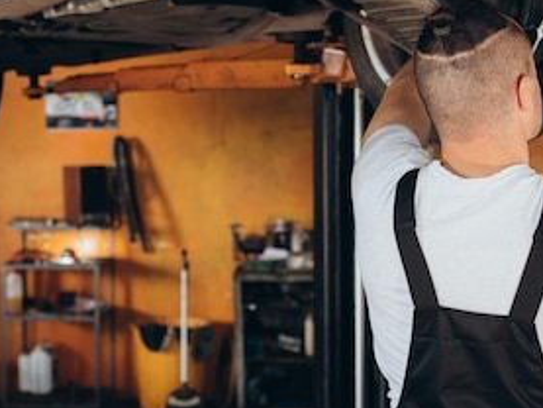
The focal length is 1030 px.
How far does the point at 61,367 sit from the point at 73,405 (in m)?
0.44

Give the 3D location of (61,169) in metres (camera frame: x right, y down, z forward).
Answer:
(-1.38, -0.23, 6.72)

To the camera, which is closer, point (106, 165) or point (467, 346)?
point (467, 346)

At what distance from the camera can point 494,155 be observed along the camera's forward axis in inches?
58.4

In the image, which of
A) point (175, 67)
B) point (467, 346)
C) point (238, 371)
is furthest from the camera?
point (238, 371)

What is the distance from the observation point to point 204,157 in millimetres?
6676

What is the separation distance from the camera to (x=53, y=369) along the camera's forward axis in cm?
658

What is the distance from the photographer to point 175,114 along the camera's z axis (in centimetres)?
666

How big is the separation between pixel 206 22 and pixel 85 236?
160 inches

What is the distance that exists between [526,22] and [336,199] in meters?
1.09

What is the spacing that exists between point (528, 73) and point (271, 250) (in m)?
4.89

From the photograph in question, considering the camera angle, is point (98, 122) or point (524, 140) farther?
point (98, 122)

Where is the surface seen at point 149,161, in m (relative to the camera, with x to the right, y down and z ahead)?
(-0.79, -0.28, 6.67)

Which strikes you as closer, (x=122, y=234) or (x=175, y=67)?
(x=175, y=67)

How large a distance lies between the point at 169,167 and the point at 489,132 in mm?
5294

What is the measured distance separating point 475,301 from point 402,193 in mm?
184

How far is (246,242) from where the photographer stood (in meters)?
6.38

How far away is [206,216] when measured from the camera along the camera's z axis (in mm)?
6685

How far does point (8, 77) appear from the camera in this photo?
6.93m

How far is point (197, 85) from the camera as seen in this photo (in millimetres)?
4761

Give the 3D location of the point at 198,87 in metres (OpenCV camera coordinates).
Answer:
(-0.34, -0.55, 4.77)

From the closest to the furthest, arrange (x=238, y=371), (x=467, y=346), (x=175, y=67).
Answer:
(x=467, y=346), (x=175, y=67), (x=238, y=371)

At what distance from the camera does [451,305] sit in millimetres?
1427
